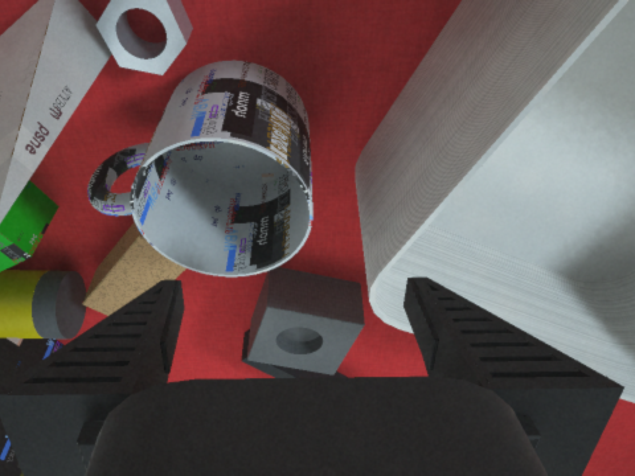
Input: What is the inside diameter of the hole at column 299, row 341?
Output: around 3.0 cm
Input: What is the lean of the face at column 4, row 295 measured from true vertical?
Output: around 25°
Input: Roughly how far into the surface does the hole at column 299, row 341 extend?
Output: around 1.0 cm
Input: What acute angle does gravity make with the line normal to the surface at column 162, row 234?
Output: around 90°
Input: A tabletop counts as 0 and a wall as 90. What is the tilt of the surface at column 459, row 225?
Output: around 0°
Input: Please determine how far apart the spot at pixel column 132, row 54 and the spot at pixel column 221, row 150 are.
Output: around 6.6 cm
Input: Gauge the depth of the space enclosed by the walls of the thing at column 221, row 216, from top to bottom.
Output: around 6.4 cm
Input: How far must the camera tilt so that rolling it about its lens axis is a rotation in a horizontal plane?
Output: around 44°
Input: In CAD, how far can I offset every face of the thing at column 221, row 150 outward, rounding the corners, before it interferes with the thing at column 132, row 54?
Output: around 1.0 cm
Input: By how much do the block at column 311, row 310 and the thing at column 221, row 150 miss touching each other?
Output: around 6.4 cm
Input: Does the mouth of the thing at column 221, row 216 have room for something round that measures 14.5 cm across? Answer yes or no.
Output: no
